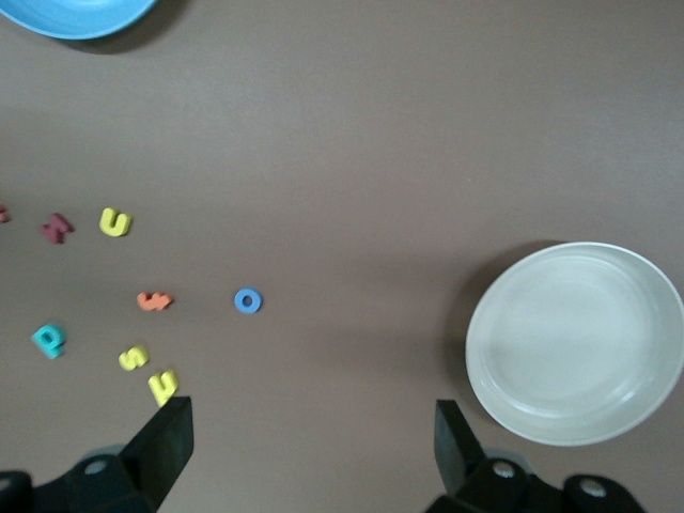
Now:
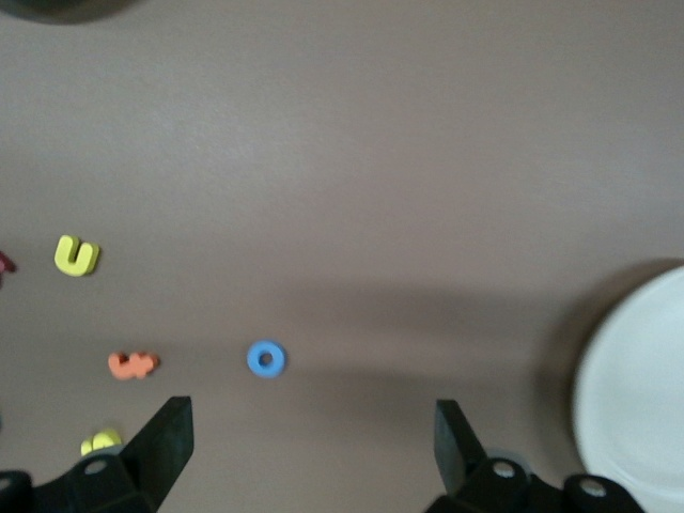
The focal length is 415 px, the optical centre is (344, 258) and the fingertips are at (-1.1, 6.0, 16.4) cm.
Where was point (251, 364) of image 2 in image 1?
[236, 304]
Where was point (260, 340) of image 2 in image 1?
[244, 287]
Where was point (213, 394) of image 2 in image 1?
[209, 324]
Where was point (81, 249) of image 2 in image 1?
[119, 218]
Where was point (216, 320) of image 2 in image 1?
[213, 271]
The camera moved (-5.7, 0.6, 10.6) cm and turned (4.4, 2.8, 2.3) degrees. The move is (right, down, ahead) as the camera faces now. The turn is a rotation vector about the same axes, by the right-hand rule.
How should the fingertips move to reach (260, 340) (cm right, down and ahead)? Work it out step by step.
In image 1: (244, 287)
Lens distortion: small
With the camera's turn undone = (244, 287) rotated by (-4.4, -2.8, -2.3) degrees = (223, 324)
Shift in x = 223 − 260 = -37 px
Pixels from centre = 223 − 344 = -121 px
Depth = (focal length × move right − pixels from centre × move ahead) / shift = (415 × (-5.7) − (-121) × 10.6) / (-37) = (-2365.5 − (-1282.6)) / (-37) = -1082.9 / (-37) = 29.3 cm
Right of the camera = (x − centre x) × depth / focal length = (260 − 344) × 29.3 / 415 = -5.9 cm
Down from the camera = (y − centre y) × depth / focal length = (340 − 258) × 29.3 / 415 = 5.8 cm
From the fingertips = (right, down, depth) − fingertips = (-5.9, 5.8, 29.3) − (-1.1, 6.0, 16.4) = (-4.8, -0.2, 12.9) cm
If I closed now, would that point be between the fingertips? no
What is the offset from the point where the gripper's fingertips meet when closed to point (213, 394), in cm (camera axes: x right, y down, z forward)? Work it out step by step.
In image 1: (209, 324)
Lens distortion: small
With the camera's turn undone = (209, 324) rotated by (-4.4, -2.8, -2.3) degrees = (187, 365)
Shift in y = 365 − 394 = -29 px
Pixels from centre = 365 − 258 = 107 px
Depth = (focal length × move down − pixels from centre × move ahead) / shift = (415 × 0.6 − 107 × 10.6) / (-29) = (249 − 1134.2) / (-29) = -885.2 / (-29) = 30.5 cm
Right of the camera ≈ -9.7 cm
Down from the camera ≈ 10.1 cm
From the fingertips = (right, down, depth) − fingertips = (-9.7, 10.1, 30.5) − (-1.1, 6.0, 16.4) = (-8.6, 4.1, 14.1) cm
If I closed now, would that point be between the fingertips? no
